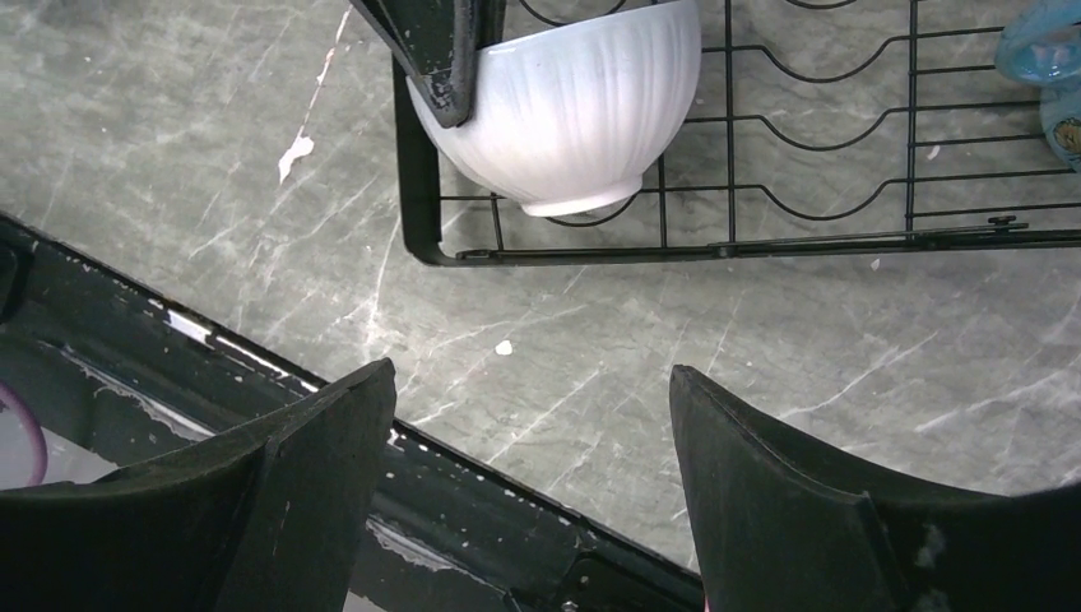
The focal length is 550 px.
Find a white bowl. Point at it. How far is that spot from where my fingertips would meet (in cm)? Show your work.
Where the fingertips would meet: at (529, 373), depth ≈ 14.9 cm
White bowl: at (587, 86), depth ≈ 17.4 cm
Ahead = object depth - fingertip depth = 17.4 - 14.9 = 2.5 cm
Right of the fingertips ≈ 1.7 cm
Down from the fingertips ≈ -8.7 cm
Straight-line distance = √(ahead² + right² + down²) = √(2.5² + 1.7² + (-8.7)²) = 9.2 cm
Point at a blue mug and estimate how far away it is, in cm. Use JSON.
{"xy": [1038, 56], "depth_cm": 25.0}
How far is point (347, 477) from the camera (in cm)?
11.5
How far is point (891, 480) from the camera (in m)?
0.072
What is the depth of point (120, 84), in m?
0.349
